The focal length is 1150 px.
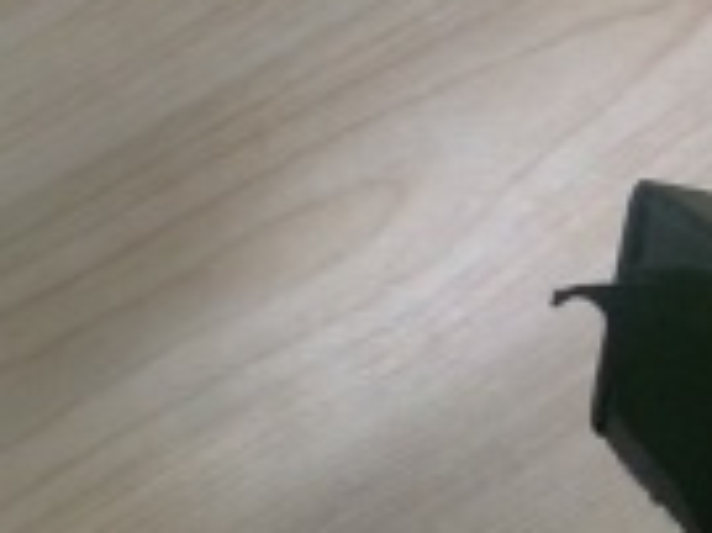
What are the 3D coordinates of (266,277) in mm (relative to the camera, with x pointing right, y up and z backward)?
(-13, -1, -157)

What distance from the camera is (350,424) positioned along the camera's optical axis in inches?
6.42

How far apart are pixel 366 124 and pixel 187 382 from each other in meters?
0.043

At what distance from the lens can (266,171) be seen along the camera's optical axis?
0.511 feet

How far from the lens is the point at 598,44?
16.6 cm

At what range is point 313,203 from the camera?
158mm

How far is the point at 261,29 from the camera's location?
15.3 centimetres

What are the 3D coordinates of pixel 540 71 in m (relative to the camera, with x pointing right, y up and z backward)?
(0.024, 0.026, -0.165)

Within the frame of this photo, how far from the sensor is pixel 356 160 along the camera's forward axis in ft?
0.522

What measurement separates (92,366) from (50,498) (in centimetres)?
1.9

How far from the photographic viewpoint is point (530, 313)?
0.168 m

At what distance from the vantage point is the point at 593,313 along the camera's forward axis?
0.172 m

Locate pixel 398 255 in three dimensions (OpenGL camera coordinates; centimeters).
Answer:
(0.5, 0.1, -16.2)

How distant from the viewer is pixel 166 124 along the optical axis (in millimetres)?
151

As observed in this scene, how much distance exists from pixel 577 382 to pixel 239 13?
0.230 feet

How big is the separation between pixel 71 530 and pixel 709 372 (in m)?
0.091

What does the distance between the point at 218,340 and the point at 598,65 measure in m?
0.064

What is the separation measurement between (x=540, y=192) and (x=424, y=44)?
26mm
